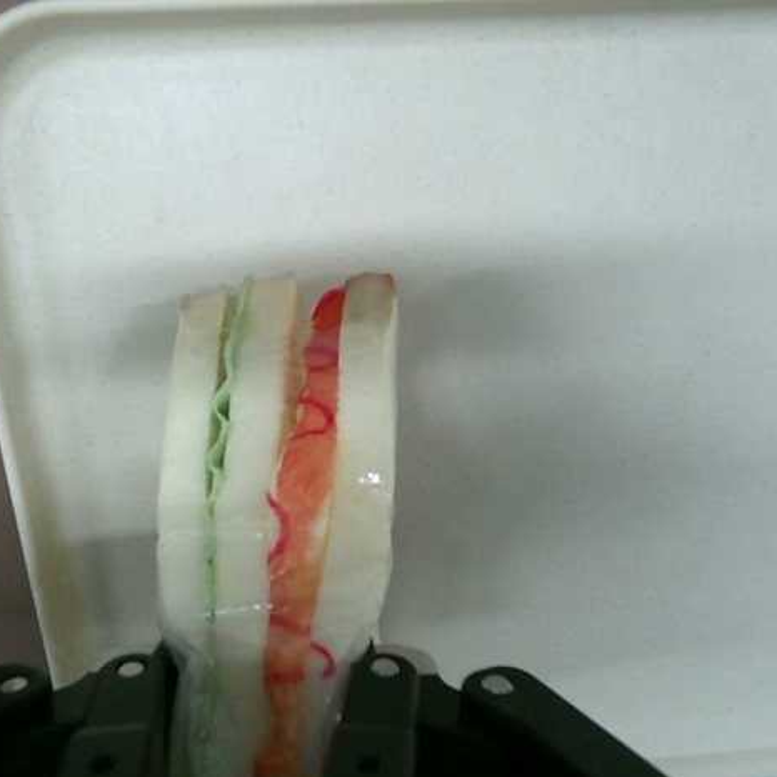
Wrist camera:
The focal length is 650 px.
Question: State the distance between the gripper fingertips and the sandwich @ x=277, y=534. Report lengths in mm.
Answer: 52 millimetres

